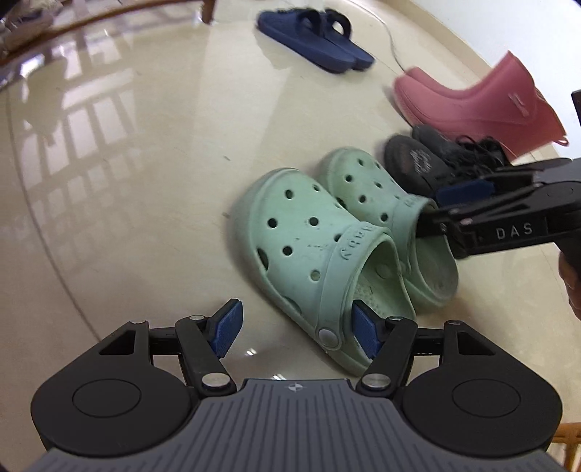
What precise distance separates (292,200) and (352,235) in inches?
2.06

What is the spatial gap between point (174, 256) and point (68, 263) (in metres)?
0.083

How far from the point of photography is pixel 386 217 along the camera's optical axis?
0.666ft

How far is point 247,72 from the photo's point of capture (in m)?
0.289

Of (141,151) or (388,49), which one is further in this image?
(388,49)

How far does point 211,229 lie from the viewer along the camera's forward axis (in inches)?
7.64

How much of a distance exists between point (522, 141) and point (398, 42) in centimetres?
54.6

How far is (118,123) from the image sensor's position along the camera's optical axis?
199 millimetres

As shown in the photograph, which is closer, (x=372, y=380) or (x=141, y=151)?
(x=372, y=380)

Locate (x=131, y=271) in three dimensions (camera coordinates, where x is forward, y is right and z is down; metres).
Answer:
(0.159, -0.112, 0.021)

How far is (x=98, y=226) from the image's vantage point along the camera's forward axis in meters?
0.161

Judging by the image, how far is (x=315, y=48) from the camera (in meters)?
0.334

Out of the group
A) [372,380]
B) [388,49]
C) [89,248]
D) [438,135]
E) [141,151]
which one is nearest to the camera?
[372,380]

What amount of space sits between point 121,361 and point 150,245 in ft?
0.415

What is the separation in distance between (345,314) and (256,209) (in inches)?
3.46

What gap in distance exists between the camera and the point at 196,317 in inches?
3.94

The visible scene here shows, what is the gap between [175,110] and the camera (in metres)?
0.227

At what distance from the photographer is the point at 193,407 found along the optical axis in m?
0.052

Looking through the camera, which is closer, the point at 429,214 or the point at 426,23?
the point at 429,214

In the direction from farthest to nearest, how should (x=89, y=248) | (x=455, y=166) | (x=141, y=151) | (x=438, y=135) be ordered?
(x=438, y=135)
(x=455, y=166)
(x=141, y=151)
(x=89, y=248)

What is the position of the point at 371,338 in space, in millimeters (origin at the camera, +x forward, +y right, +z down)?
(102, 30, 40)

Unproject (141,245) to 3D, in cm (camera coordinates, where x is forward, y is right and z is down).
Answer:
(16.9, -10.9, 0.4)

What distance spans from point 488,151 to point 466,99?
117 millimetres
